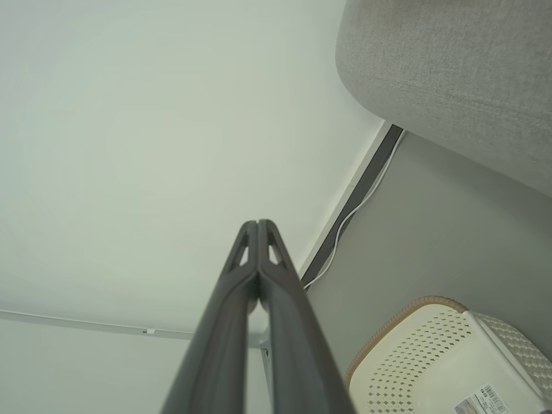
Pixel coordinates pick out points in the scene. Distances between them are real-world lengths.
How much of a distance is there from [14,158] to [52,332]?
1.802 feet

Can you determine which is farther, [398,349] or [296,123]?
[296,123]

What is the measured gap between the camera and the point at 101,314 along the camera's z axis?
84.4 centimetres

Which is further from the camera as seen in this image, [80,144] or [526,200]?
[80,144]

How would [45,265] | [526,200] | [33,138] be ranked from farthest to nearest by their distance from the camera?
[45,265]
[33,138]
[526,200]

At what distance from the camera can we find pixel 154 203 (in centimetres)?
68.5

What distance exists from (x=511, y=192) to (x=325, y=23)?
41.3 centimetres

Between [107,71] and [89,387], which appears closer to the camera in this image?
[107,71]

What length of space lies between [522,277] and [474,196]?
0.138m

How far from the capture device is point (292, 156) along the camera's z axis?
69.4 centimetres

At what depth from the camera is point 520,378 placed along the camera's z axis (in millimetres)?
284

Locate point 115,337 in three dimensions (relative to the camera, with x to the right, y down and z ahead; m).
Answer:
(-0.510, 0.418, 0.854)

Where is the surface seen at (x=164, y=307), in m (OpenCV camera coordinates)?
(-0.359, 0.327, 0.889)

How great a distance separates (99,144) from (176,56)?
9.81 inches

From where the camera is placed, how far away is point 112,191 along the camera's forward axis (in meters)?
0.638

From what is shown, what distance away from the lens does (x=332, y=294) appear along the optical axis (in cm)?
83.2

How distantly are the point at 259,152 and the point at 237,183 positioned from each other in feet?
0.325

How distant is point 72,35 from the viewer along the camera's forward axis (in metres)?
0.441

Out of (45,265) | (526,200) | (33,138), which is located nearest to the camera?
(526,200)

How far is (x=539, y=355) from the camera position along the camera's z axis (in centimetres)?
34.5

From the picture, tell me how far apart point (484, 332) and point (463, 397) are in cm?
19.5

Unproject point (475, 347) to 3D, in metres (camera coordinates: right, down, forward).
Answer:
(0.293, 0.206, 0.436)

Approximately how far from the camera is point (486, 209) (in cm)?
46.1
